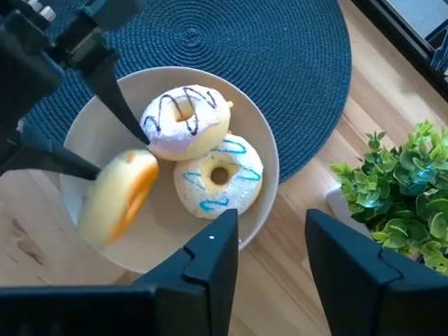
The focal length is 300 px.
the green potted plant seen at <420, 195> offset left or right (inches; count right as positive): +4.3
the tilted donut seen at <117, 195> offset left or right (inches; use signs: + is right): -4.2
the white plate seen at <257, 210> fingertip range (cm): 18.3
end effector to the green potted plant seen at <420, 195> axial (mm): 95
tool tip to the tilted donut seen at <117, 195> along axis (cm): 10.3
